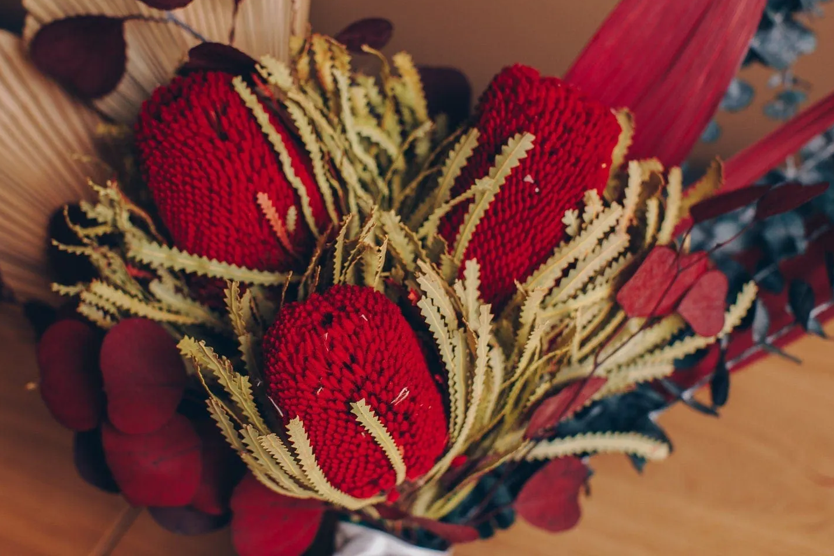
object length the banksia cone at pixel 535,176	85 millimeters
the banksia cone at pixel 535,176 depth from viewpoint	351 millimeters
